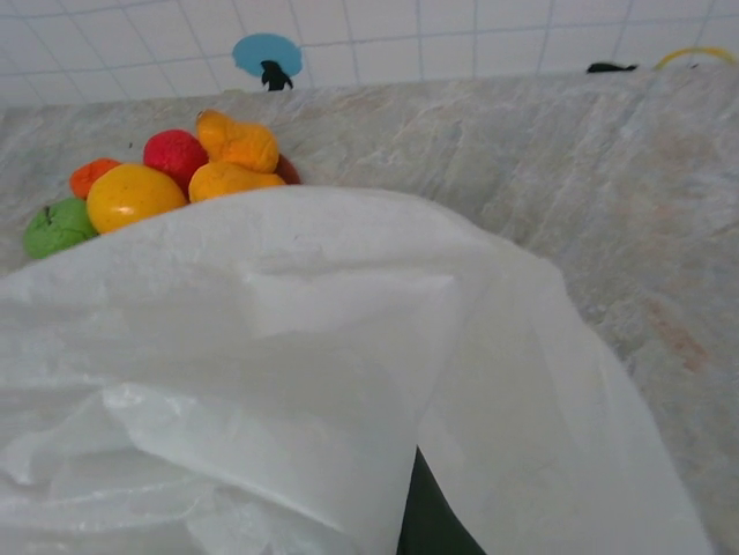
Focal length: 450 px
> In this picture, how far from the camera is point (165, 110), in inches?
22.8 in
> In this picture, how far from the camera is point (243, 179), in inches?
15.3 in
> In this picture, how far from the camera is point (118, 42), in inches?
22.1 in
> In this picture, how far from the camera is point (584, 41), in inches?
18.3 in
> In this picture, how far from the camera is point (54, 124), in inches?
24.2 in
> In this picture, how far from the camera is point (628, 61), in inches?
18.8 in
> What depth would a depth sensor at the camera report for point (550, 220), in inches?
14.8 in
